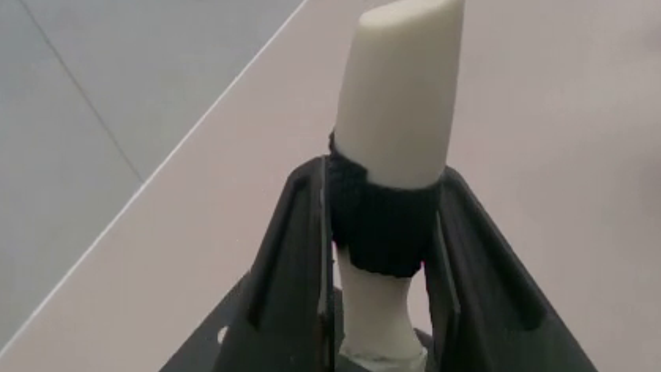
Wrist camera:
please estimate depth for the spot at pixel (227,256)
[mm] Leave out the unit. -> 521
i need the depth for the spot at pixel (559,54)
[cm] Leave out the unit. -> 66.8
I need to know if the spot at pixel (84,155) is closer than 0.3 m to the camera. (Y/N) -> N.
